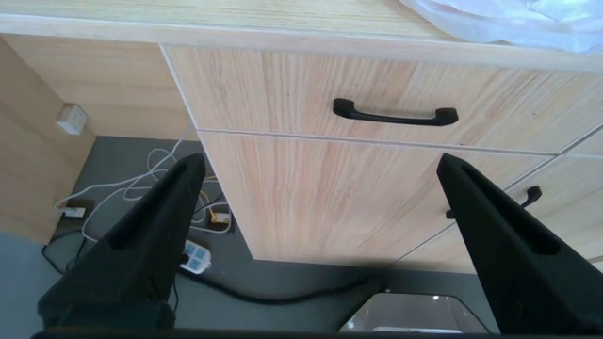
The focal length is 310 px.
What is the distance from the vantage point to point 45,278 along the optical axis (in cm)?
94.7

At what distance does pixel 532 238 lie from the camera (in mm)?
88

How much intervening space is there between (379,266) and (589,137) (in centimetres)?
72.4

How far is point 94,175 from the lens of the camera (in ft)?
3.550

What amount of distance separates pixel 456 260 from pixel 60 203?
1.234 m

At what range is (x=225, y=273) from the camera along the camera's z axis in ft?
3.196

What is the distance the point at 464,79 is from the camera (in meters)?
0.272

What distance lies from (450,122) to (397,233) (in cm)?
40.4

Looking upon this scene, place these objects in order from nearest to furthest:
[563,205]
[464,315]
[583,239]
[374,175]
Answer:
[374,175] → [563,205] → [583,239] → [464,315]

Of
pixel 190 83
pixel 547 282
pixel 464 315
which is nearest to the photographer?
pixel 547 282

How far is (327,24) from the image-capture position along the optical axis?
235mm

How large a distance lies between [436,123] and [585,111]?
5.51 inches

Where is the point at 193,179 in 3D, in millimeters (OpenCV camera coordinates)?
(-40, 2, 116)

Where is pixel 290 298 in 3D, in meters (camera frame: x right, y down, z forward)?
(-0.030, 0.380, 0.948)

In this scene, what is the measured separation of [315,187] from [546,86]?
0.304 metres

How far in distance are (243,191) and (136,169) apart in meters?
0.761

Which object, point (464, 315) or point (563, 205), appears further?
point (464, 315)

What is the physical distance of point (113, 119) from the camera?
3.493 ft

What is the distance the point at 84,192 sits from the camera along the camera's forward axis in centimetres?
105.4

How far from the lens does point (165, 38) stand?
246 mm

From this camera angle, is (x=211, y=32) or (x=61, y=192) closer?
(x=211, y=32)

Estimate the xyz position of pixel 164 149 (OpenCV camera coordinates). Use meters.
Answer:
(-0.492, -0.087, 1.126)

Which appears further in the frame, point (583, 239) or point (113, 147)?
point (113, 147)
